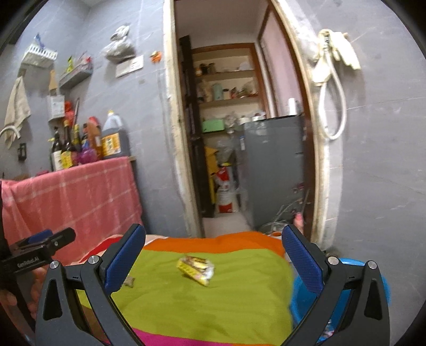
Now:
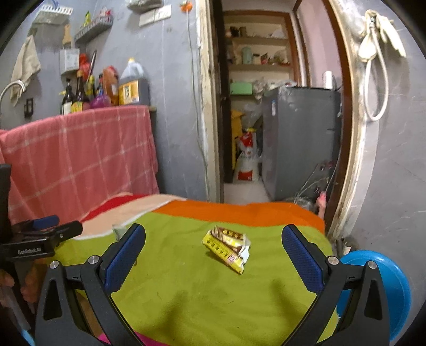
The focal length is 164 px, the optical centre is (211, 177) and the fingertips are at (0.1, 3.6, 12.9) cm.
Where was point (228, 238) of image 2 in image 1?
[197, 263]
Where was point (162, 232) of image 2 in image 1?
[149, 263]
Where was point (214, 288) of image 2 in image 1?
[189, 297]
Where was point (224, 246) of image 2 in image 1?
[192, 268]
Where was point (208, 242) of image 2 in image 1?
[180, 266]
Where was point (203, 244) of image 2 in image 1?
[177, 268]
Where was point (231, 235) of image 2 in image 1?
[199, 261]
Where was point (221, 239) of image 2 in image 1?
[190, 264]
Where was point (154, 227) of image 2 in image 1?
[143, 260]
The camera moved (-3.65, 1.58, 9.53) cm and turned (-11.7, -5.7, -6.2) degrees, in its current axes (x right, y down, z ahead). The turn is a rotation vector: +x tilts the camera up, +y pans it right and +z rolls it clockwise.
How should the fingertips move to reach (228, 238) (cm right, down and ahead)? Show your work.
Same point in image 1: (197, 263)
Lens distortion: too large to triangulate
Depth ≈ 21.5 cm
Right of the camera ≈ 2.4 cm
Down from the camera ≈ 8.5 cm
From the fingertips = (right, down, depth) - fingertips = (2.4, 8.5, 21.5) - (0.1, 3.6, 12.9) = (2.3, 4.9, 8.6) cm
Would closing now pinch that exact spot? no
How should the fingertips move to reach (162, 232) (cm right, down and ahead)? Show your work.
Same point in image 1: (149, 263)
Lens distortion: too large to triangulate
Depth ≈ 26.1 cm
Right of the camera ≈ -8.4 cm
Down from the camera ≈ 9.4 cm
From the fingertips = (right, down, depth) - fingertips = (-8.4, 9.4, 26.1) - (0.1, 3.6, 12.9) = (-8.5, 5.8, 13.2) cm
Would closing now pinch that exact spot? no
